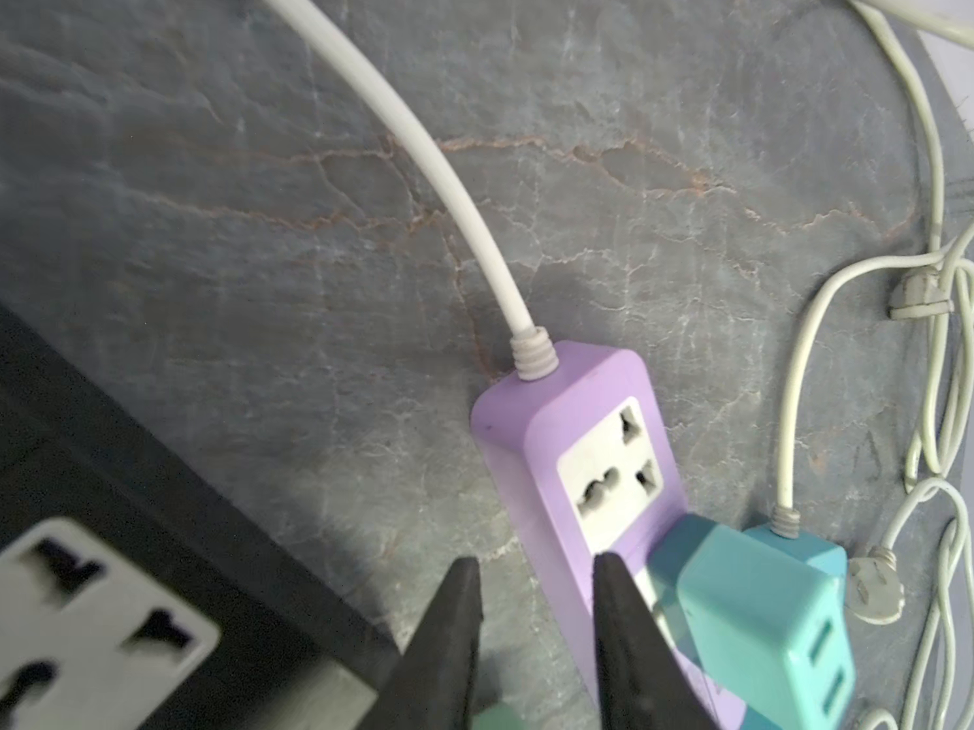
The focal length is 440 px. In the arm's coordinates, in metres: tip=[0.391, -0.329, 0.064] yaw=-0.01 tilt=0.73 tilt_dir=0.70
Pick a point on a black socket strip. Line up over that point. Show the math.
Black socket strip: pixel (48, 610)
Where the gripper would land: (435, 508)
Error right in the image ≈ -0.075 m
Error up in the image ≈ 0.011 m (measured in the arm's xy plane; from this camera angle, the point appears below the landing spot)
Image right, in the arm's axes = (cos(yaw), sin(yaw)) = (cos(-0.01), sin(-0.01)) = (1.000, -0.010)
Image up, in the arm's axes = (-sin(yaw), cos(yaw)) = (0.010, 1.000)
Move = error right × image right + error up × image up = -0.075 × (1.000, -0.010) + 0.011 × (0.010, 1.000) = (-0.075, 0.012) m
New position = tip + move = (0.391, -0.329) + (-0.075, 0.012) = (0.316, -0.317) m
Length of the move = √((-0.075)² + 0.012²) = 0.076 m
Lined up to begin with (within 0.02 m)? 0.076 ≥ 0.02, so no
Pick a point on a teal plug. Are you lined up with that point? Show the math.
Teal plug: pixel (757, 597)
Where the gripper would land: (435, 508)
Error right in the image ≈ 0.060 m
Error up in the image ≈ -0.014 m
Image right, in the arm's axes = (cos(yaw), sin(yaw)) = (cos(-0.01), sin(-0.01)) = (1.000, -0.010)
Image up, in the arm's axes = (-sin(yaw), cos(yaw)) = (0.010, 1.000)
Move = error right × image right + error up × image up = 0.060 × (1.000, -0.010) + (-0.014) × (0.010, 1.000) = (0.060, -0.015) m
New position = tip + move = (0.391, -0.329) + (0.060, -0.015) = (0.451, -0.344) m
Length of the move = √(0.060² + (-0.015)²) = 0.062 m
Lined up (within 0.02 m)? 0.062 ≥ 0.02, so no
